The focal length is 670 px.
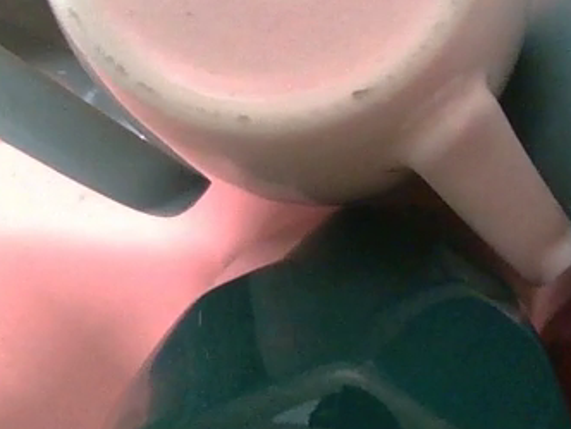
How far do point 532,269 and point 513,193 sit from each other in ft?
0.08

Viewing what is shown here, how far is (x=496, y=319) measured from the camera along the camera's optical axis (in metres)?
0.10

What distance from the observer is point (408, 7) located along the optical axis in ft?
0.24

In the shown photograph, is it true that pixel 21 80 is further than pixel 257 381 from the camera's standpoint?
Yes

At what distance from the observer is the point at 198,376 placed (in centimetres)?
8.6

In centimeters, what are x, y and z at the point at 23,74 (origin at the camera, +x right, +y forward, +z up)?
(-4.3, 11.6, 2.3)

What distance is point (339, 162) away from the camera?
0.09m

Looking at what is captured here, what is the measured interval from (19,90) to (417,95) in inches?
2.73

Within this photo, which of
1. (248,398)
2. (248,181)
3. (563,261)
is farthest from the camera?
(563,261)

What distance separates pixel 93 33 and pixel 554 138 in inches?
2.82

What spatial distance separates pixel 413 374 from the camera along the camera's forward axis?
81mm

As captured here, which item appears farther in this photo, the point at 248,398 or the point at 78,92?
the point at 78,92

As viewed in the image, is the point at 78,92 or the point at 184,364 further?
the point at 78,92

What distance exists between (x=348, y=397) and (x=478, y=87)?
4.3 cm

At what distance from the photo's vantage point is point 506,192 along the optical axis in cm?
10.3

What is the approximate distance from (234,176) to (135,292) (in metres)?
0.10

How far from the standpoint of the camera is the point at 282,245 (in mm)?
181

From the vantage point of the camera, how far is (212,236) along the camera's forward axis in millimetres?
185

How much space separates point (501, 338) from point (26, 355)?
0.478 feet

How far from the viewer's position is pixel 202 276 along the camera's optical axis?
0.611 feet

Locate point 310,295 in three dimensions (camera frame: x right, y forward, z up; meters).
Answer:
(0.004, 0.101, -0.012)

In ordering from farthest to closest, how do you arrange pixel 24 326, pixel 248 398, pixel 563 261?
pixel 24 326
pixel 563 261
pixel 248 398

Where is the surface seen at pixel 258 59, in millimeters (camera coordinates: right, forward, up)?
(-3, 77, 17)
